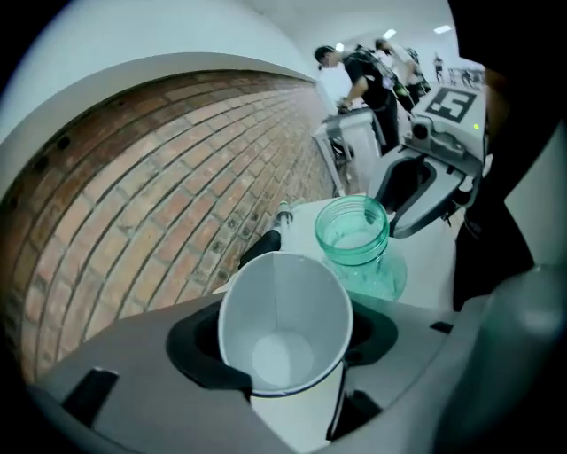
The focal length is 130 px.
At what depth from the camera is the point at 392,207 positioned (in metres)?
0.150

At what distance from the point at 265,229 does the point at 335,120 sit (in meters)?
1.504

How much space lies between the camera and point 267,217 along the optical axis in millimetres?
587

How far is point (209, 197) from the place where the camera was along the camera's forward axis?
0.382 metres

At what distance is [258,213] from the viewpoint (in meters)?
0.545

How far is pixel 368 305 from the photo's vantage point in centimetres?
6.4

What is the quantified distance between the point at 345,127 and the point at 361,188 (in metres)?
0.736

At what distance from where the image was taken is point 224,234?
41.3cm

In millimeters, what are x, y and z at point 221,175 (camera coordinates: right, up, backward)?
(-210, 172, -418)

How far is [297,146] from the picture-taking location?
926 millimetres

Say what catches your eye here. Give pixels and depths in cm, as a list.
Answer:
- white cup (284,324): 10.2 cm

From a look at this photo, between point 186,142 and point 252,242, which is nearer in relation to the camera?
point 186,142

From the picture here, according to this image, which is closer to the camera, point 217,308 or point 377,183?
point 217,308

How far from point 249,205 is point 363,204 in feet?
1.473

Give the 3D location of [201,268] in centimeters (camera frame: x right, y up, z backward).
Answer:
(-23.1, -12.1, -33.9)

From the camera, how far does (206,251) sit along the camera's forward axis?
359mm

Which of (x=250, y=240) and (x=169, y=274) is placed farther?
(x=250, y=240)

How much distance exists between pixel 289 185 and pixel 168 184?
1.970 feet
